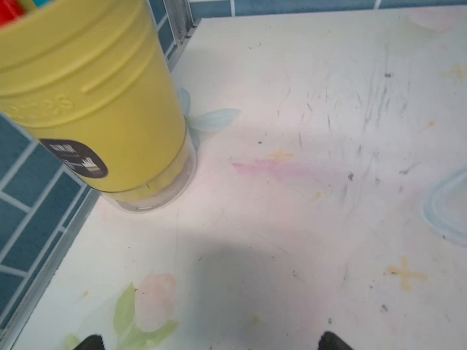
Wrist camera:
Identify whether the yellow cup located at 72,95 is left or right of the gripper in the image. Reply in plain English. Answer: With respect to the fingers, the yellow cup located at 72,95 is located on the left.
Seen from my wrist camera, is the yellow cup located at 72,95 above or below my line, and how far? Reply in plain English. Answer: In the end effector's frame, the yellow cup located at 72,95's up/down displacement from the approach line is 8.4 centimetres up.
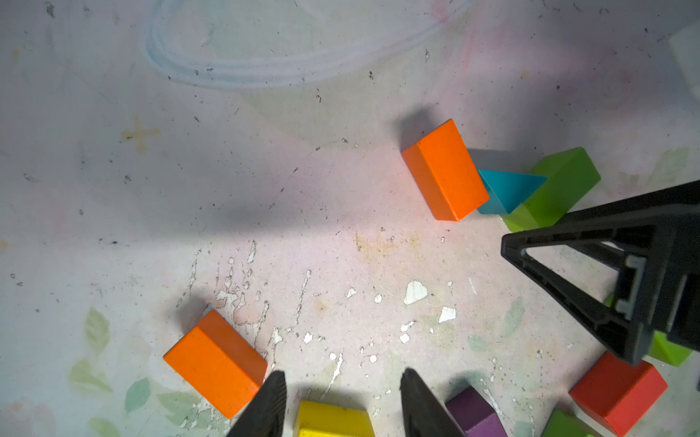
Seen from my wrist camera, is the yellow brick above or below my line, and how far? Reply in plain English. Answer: In the end effector's frame, the yellow brick's up/down displacement from the approach line is 11.8 centimetres down.
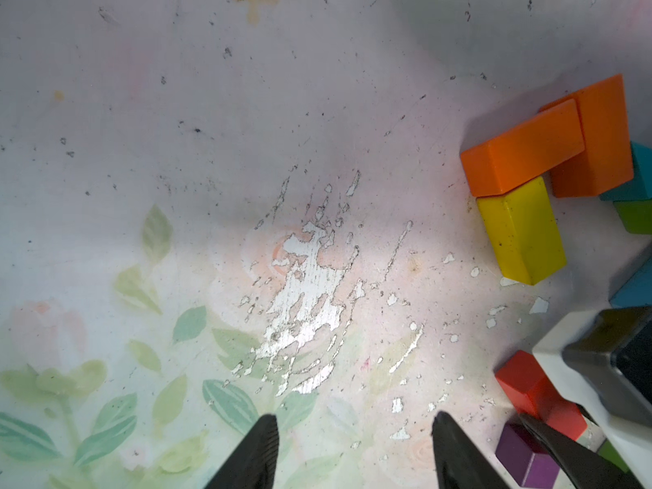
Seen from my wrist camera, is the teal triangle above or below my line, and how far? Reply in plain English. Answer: In the end effector's frame, the teal triangle's up/down displacement from the approach line is 5.4 centimetres up.
